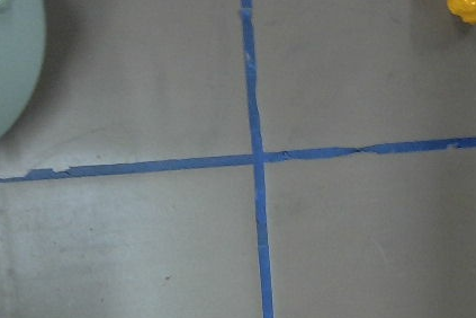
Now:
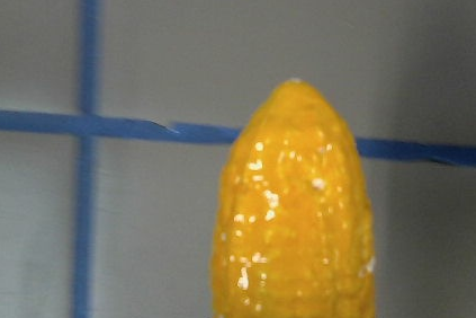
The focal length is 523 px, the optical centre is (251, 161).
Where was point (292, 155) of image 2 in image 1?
out of view
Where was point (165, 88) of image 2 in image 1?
out of view
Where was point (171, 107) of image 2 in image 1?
out of view
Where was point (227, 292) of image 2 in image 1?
moved
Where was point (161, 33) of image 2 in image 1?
out of view
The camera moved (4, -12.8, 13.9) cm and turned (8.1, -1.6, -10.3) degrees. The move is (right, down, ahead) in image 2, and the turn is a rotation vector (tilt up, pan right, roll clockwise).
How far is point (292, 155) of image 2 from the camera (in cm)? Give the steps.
Same point in image 1: out of view, so can't triangulate
Depth ≈ 13.3 cm
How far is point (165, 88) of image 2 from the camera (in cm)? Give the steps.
Same point in image 1: out of view, so can't triangulate
Depth ≈ 25.7 cm
